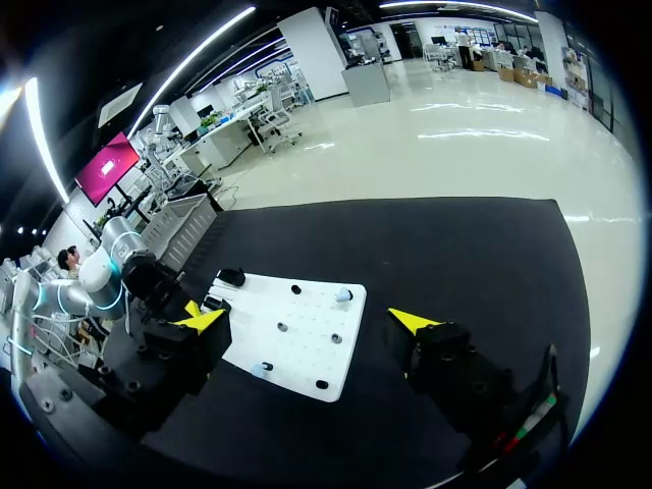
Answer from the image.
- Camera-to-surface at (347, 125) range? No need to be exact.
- approx. 2.7 m
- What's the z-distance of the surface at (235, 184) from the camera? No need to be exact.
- approx. 2.7 m
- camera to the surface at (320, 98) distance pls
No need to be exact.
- approx. 4.2 m
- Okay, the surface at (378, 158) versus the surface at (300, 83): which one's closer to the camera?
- the surface at (378, 158)
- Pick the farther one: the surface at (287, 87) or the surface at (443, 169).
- the surface at (287, 87)
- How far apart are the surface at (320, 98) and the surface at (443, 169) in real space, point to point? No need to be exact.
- approx. 3.9 m
